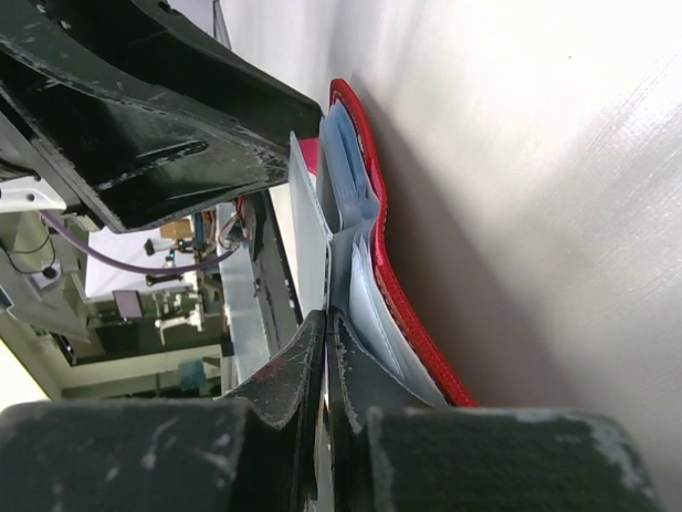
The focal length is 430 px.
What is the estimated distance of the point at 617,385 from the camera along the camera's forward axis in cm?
7.6

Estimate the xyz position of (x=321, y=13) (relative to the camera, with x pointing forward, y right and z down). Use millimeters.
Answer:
(203, -9, -114)

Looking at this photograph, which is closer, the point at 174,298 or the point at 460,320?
the point at 460,320

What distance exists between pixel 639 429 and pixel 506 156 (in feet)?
0.19

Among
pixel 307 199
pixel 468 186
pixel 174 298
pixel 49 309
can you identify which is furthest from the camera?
pixel 174 298

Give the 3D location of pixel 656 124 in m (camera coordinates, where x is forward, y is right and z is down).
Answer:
(0.066, 0.048, -0.020)

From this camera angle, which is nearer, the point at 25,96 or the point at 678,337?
the point at 678,337

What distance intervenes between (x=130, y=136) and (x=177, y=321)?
3446 millimetres

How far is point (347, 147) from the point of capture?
0.15 meters

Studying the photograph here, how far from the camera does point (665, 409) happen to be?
69 millimetres

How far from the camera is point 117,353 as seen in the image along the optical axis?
4115mm

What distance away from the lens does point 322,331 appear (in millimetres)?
120

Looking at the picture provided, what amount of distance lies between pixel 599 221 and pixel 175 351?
4426mm

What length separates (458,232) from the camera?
11.8cm

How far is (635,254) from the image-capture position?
0.233ft

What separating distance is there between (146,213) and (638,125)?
17.5cm

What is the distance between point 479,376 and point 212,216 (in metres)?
0.91

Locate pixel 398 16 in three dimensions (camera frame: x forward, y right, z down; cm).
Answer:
(13.6, 1.8, -7.5)

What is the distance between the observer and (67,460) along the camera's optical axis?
0.100ft

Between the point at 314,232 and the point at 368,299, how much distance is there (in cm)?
3.4

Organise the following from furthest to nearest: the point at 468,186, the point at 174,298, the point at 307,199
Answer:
the point at 174,298 > the point at 307,199 > the point at 468,186

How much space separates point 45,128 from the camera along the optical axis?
0.15 metres

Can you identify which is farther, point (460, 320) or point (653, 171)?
point (460, 320)
